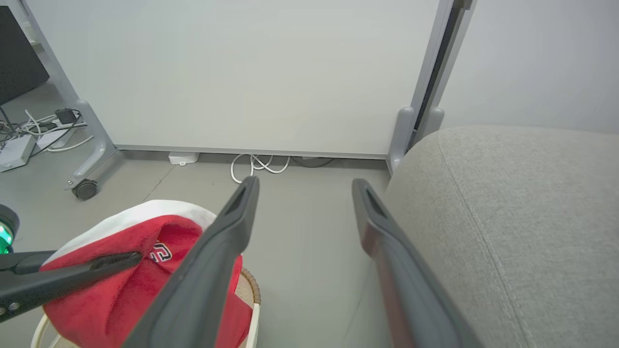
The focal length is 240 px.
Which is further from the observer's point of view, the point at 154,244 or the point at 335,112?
the point at 335,112

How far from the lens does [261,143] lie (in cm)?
74.8

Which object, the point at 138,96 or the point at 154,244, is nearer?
the point at 154,244

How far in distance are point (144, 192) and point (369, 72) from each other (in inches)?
29.50

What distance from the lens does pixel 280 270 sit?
0.544 metres

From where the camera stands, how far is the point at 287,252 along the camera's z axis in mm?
581

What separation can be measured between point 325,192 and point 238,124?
0.333 metres

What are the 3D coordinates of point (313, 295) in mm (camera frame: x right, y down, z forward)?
(14, 264, 503)

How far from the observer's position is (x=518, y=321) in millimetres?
163

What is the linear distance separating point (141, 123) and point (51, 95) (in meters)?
1.229

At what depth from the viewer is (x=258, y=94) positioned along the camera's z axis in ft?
2.107

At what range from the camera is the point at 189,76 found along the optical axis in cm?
62.0

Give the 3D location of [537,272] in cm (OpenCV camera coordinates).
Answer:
(18.4, 8.0, 17.8)

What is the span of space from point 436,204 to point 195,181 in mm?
712

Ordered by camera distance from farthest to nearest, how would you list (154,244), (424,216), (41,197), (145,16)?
(41,197) > (145,16) > (424,216) > (154,244)

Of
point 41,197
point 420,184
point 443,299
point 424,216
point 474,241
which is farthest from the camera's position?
point 41,197

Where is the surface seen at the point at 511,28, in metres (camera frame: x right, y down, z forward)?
(0.445, -0.313, 0.487)

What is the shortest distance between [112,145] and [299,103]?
67.0 centimetres

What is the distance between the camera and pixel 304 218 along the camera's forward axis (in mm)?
656

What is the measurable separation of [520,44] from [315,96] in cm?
48.6

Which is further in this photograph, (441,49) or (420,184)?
(441,49)

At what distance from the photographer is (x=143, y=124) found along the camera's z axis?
0.735m

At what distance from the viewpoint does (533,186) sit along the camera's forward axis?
9.37 inches
